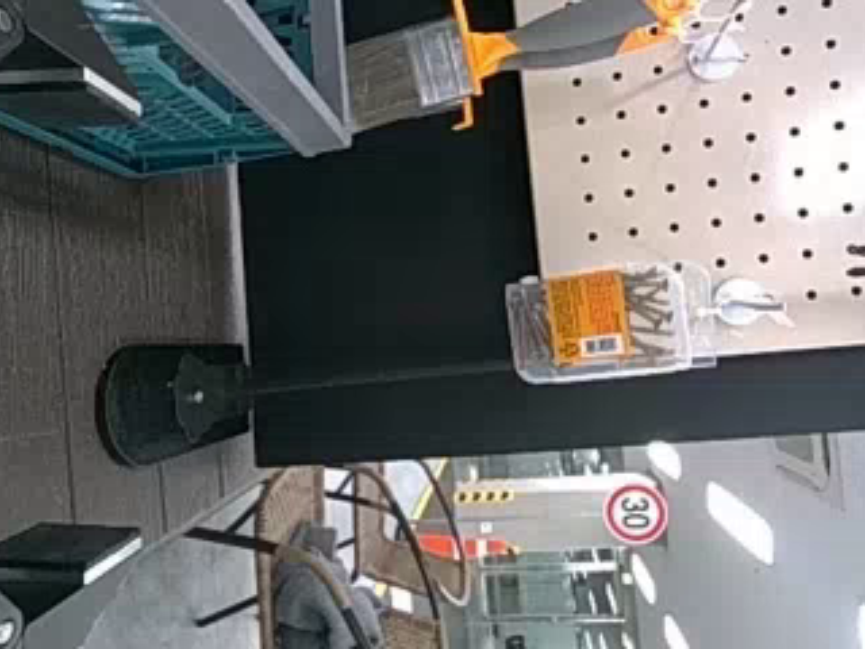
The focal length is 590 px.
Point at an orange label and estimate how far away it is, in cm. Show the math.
Location: (585, 296)
Opposite edges: (583, 276), (594, 362)
Size in the image = √((594 - 583)² + (362 - 276)²) = 87 px
Real size ≈ 5.1 cm
Distance = focal length × real size / size in the image = 590 × 5.1 / 87 = 34.6 cm
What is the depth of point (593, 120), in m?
0.444
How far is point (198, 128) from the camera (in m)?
0.358
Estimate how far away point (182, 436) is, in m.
0.452
